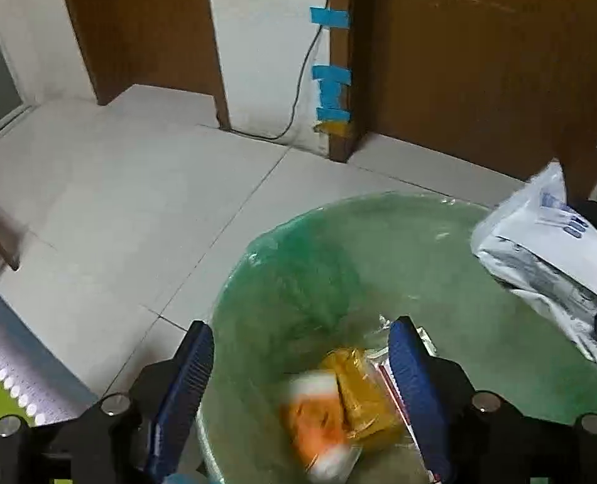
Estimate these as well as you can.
Guess how far the spot at pixel (165, 26) is from the lens.
About 150.7 cm.
Between the spot at pixel (41, 307) and the spot at pixel (344, 465), what's the distance?
roughly 117.2 cm
distance camera the spot at pixel (344, 465)
24.0 cm or so.
The spot at pixel (47, 407) and the spot at pixel (405, 339): which is further from the camera?
The spot at pixel (47, 407) is the more distant one.
Which of these is closer to the viewer: the spot at pixel (130, 230) or the spot at pixel (41, 307)?
The spot at pixel (41, 307) is nearer the lens.
